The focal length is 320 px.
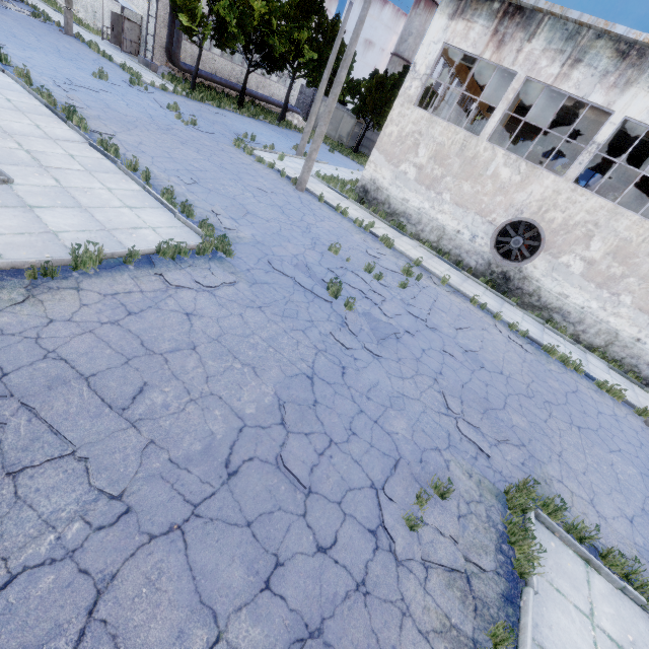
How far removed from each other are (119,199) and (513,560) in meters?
11.2

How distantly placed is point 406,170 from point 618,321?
12.1m

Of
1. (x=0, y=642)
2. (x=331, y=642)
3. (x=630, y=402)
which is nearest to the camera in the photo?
(x=0, y=642)

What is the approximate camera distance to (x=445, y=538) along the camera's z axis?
4734mm

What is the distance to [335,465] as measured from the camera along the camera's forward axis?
4.92 m

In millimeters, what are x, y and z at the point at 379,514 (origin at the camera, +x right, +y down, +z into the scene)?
(785, 2701, 4609)

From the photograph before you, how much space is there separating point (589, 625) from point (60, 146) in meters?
15.5

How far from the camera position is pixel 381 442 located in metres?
5.66

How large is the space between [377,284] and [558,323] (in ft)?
34.5

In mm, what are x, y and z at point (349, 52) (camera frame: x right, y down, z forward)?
(998, -10941, 13039)

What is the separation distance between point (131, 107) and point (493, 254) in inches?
729

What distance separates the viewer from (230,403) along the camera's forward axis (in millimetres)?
5031

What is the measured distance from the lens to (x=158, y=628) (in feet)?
9.55

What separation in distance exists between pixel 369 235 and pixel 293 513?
510 inches

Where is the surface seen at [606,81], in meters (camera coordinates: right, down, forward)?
(10.82, -9.30, 12.43)

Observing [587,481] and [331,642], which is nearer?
[331,642]

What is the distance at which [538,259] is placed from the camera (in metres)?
15.2

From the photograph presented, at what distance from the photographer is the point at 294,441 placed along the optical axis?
4.95 m

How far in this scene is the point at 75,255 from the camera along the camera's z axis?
18.5ft

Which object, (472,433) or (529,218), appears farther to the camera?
(529,218)

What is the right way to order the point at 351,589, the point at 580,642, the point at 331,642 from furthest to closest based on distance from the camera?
1. the point at 580,642
2. the point at 351,589
3. the point at 331,642

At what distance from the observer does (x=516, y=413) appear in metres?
8.23

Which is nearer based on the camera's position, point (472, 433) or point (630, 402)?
point (472, 433)
